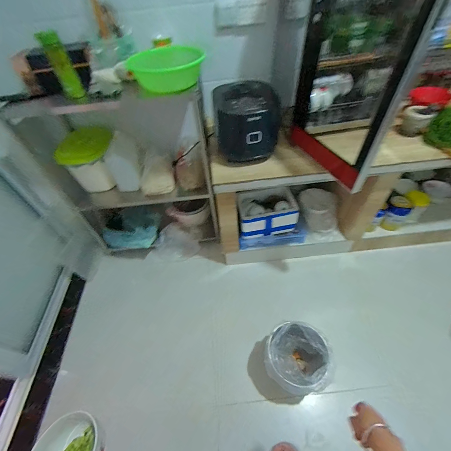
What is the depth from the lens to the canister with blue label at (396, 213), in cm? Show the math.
Edges: (404, 195), (391, 230)
Actual size across the line of sight ~ 22.7 cm
Size in pixels = sqrt((404 - 391)**2 + (230 - 195)**2) = 37 px
Focal length ~ 240 px
Distance = focal length * actual size / size in pixels = 240 * 22.7 / 37 = 147.2 cm
